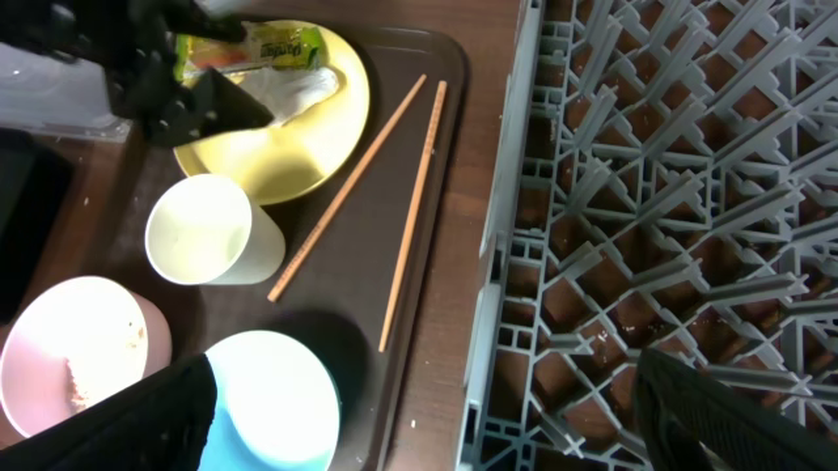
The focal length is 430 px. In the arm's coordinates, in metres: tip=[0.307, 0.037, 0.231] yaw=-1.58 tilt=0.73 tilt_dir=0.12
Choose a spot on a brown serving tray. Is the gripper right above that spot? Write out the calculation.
Brown serving tray: at (327, 312)
Where the gripper would land: (453, 370)
Gap right in the picture ≈ -0.099 m
Gap up in the picture ≈ 0.045 m
Picture right, in the arm's axes = (cos(yaw), sin(yaw)) = (cos(-1.58), sin(-1.58)) = (-0.009, -1.000)
Picture up, in the arm's axes = (-sin(yaw), cos(yaw)) = (1.000, -0.009)
Move = gap right * picture right + gap up * picture up = -0.099 * (-0.009, -1.000) + 0.045 * (1.000, -0.009) = (0.046, 0.099) m
Target = tip + move = (0.307, 0.037) + (0.046, 0.099) = (0.353, 0.136) m
Distance to move = sqrt(0.046^2 + 0.099^2) = 0.109 m
Lined up (within 0.02 m)? 0.109 >= 0.02, so no
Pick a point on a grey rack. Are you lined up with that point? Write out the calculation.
Grey rack: at (720, 255)
Where the gripper would land: (453, 370)
Gap right in the picture ≈ 0.201 m
Gap up in the picture ≈ 0.083 m
Picture right, in the arm's axes = (cos(yaw), sin(yaw)) = (cos(-1.58), sin(-1.58)) = (-0.009, -1.000)
Picture up, in the arm's axes = (-sin(yaw), cos(yaw)) = (1.000, -0.009)
Move = gap right * picture right + gap up * picture up = 0.201 * (-0.009, -1.000) + 0.083 * (1.000, -0.009) = (0.081, -0.202) m
Target = tip + move = (0.307, 0.037) + (0.081, -0.202) = (0.388, -0.165) m
Distance to move = sqrt(0.081^2 + (-0.202)^2) = 0.218 m
Lined up (within 0.02 m)? 0.218 >= 0.02, so no
